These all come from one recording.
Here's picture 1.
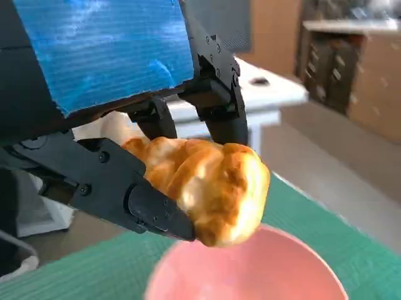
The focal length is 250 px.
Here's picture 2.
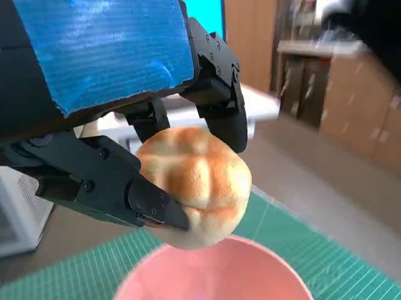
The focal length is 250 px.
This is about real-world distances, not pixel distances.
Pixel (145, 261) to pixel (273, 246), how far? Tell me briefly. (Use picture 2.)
Around 9.2 inches.

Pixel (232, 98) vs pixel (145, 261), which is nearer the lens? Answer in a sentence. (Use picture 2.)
Pretty sure it's pixel (232, 98).

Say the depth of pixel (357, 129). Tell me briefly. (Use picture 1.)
Estimated at 83.7 inches.

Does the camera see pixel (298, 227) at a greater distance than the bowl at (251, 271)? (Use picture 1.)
yes

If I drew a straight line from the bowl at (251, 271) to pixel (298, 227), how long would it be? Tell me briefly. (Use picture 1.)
Estimated: 6.7 inches.

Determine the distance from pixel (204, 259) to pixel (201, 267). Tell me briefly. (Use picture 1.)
Looks like 0.4 inches.

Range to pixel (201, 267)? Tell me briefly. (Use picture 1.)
Roughly 11.8 inches from the viewpoint.

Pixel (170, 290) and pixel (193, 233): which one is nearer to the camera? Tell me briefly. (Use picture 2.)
Pixel (193, 233), it seems.

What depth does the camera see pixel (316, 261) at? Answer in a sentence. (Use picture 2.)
Pixel (316, 261) sits about 14.7 inches away.

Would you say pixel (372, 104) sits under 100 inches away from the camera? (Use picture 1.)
yes

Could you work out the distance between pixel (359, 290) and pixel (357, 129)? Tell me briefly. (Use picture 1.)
Best guess: 85.4 inches.

